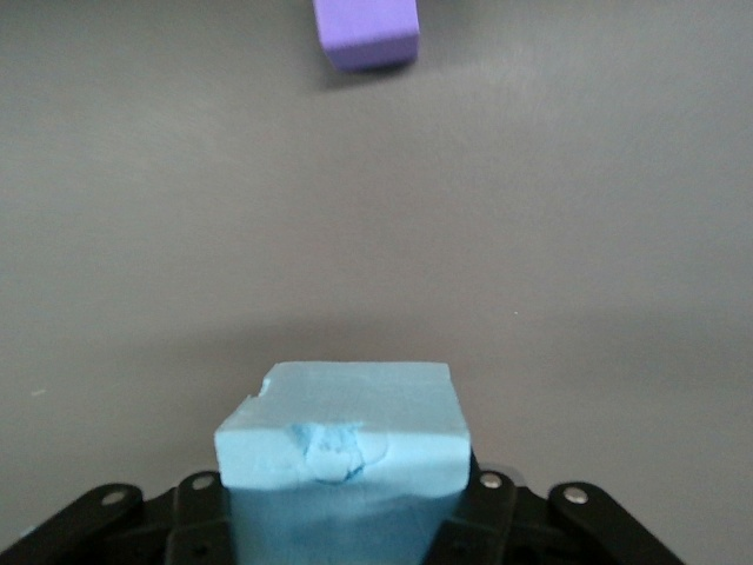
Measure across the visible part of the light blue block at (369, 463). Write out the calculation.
Physical size: about 6.8 cm
Opposite edges: (219, 463), (468, 463)
Size in pixels = 468 - 219 = 249 px
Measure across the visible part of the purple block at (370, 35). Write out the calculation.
Physical size: about 6.1 cm
Opposite edges: (319, 35), (418, 35)
Size in pixels = 418 - 319 = 99 px
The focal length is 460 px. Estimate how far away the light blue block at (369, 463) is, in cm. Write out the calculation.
Distance = focal length * physical size / size in pixels = 460 * 6.8 / 249 = 12.6 cm
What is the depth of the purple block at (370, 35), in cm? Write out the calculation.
Distance = focal length * physical size / size in pixels = 460 * 6.1 / 99 = 28.3 cm
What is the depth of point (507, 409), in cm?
37.8
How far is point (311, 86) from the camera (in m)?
0.338
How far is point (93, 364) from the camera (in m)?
0.398
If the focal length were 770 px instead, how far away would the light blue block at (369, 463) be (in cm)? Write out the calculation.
Distance = focal length * physical size / size in pixels = 770 * 6.8 / 249 = 21.0 cm
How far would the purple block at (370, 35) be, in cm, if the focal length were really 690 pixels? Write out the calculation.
Distance = focal length * physical size / size in pixels = 690 * 6.1 / 99 = 42.5 cm
